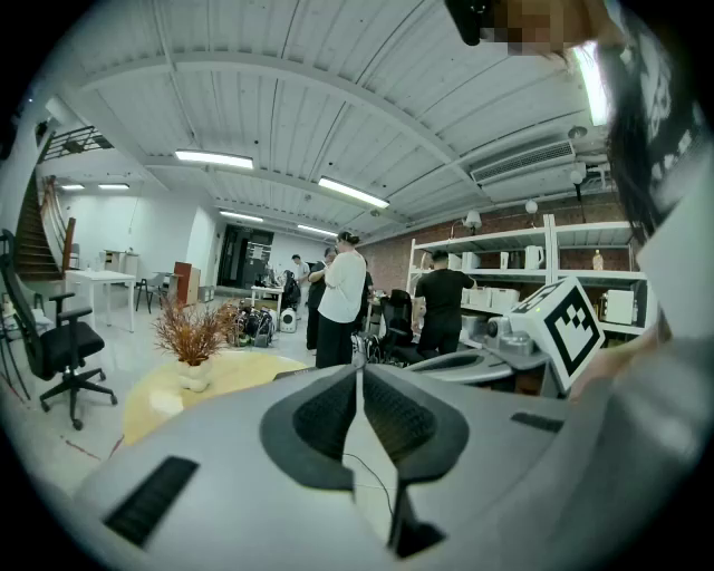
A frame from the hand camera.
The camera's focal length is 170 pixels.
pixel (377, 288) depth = 4.44 metres
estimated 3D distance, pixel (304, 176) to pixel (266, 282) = 2.39 metres
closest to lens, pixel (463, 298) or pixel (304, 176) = pixel (463, 298)
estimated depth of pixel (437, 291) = 1.45 metres
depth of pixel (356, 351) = 1.95 metres
